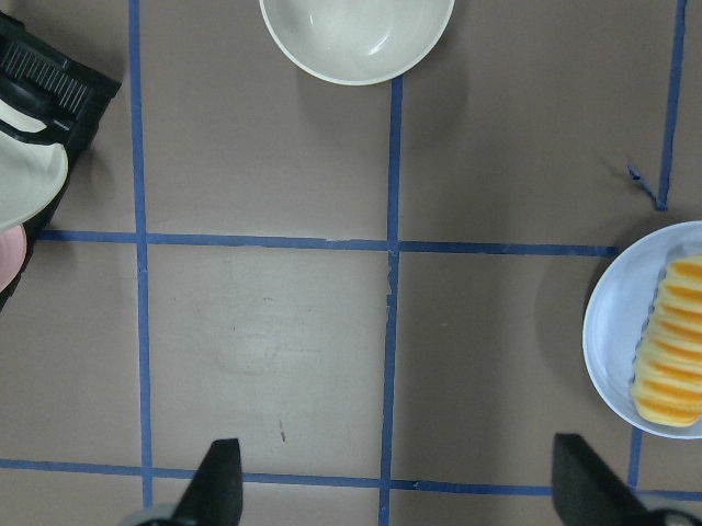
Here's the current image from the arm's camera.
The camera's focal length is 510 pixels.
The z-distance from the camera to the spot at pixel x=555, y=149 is 456 millimeters.
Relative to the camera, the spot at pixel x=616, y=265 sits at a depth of 442 millimeters.
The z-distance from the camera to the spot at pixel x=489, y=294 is 475 millimeters.
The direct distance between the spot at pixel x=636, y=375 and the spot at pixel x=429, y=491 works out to 225 millimeters.
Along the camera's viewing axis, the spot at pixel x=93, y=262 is 487 millimeters out.
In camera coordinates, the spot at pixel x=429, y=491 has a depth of 503 millimeters.
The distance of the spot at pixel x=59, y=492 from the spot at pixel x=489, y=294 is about 479 millimeters.
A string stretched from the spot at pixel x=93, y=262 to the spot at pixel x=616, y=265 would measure 480 millimeters.
